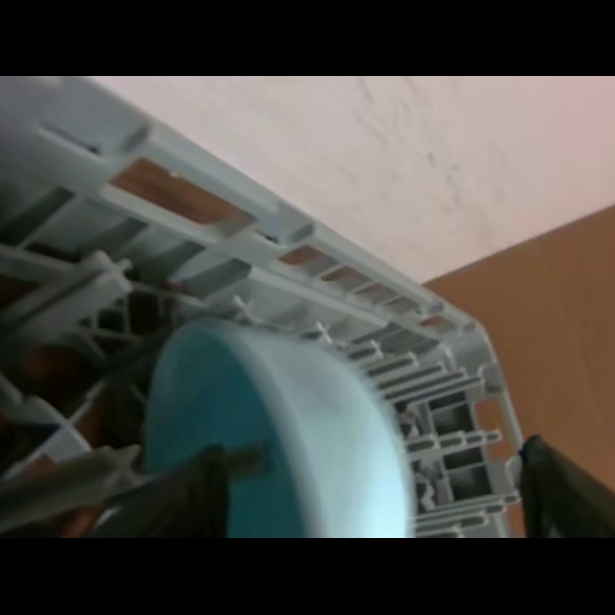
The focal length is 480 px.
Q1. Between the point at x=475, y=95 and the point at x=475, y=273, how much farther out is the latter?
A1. 292mm

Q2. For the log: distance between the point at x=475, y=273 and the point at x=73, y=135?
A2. 568mm

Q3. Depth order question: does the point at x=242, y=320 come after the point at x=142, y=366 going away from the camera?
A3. yes

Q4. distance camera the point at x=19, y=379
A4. 195mm

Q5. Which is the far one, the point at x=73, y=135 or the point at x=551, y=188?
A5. the point at x=551, y=188

